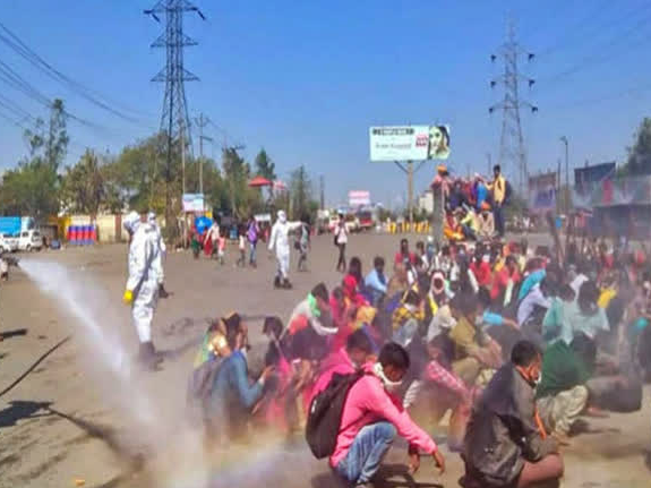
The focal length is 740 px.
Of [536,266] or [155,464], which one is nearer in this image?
[155,464]

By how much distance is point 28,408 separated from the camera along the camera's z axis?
8274mm

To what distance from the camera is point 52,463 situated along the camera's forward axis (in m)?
6.35

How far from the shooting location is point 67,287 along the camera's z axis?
2083 centimetres

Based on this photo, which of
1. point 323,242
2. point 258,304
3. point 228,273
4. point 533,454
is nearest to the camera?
point 533,454

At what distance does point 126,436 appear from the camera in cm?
708

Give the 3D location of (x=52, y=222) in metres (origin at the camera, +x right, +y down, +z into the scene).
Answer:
(-23.58, -1.89, 65.11)

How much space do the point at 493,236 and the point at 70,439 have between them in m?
12.5

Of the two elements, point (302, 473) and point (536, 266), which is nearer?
point (302, 473)

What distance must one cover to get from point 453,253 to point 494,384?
10.1 metres

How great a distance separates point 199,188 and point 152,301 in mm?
57132

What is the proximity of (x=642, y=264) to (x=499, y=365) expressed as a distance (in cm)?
533

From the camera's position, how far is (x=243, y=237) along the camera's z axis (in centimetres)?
2916

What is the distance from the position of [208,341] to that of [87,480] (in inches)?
66.5

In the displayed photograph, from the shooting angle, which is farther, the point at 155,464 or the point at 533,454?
the point at 155,464

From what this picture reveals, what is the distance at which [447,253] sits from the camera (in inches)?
595

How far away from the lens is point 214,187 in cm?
7763

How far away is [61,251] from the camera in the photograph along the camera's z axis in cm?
4578

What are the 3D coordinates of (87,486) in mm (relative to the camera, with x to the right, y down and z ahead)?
(-1815, 1853, 5791)

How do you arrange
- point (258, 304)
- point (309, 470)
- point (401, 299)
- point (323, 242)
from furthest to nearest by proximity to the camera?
point (323, 242), point (258, 304), point (401, 299), point (309, 470)

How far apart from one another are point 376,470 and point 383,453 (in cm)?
15

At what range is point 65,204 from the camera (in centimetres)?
7165

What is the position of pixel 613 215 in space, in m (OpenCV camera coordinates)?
(5.82, -0.57, 14.61)
